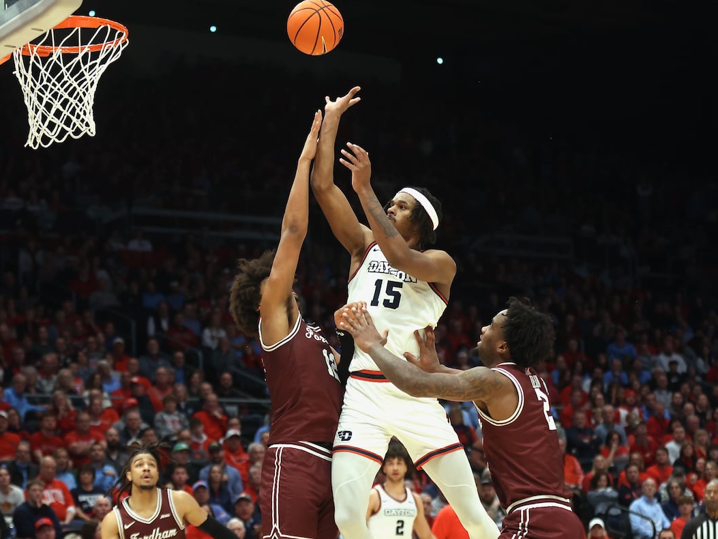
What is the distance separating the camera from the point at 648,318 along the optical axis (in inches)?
850

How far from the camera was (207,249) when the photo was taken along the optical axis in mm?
18771

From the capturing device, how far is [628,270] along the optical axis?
73.7ft

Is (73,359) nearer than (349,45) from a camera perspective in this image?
Yes

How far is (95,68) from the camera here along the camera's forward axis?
7245mm

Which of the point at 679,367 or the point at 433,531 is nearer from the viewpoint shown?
the point at 433,531

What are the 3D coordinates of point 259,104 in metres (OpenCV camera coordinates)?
(-1.80, -2.99, 22.06)

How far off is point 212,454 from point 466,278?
884cm

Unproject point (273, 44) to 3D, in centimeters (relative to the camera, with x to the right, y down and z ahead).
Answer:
(-162, -424, 2296)

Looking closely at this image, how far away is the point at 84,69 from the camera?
7.25m

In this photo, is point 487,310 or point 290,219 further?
point 487,310

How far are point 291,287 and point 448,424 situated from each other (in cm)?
109

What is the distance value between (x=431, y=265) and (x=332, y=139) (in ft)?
2.59

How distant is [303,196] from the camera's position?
5.86 metres

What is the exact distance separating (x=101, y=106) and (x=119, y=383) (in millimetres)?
7748

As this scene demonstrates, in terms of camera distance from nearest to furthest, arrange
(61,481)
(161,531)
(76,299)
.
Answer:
(161,531)
(61,481)
(76,299)

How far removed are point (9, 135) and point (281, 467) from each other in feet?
47.9

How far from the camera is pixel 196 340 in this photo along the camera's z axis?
16.8 metres

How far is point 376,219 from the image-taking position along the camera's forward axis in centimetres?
581

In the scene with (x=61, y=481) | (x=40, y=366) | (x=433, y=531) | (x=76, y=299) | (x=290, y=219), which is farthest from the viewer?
(x=76, y=299)

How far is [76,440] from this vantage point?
502 inches

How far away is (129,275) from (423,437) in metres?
12.3

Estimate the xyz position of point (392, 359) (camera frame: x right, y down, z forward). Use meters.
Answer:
(0.15, 0.41, 5.52)
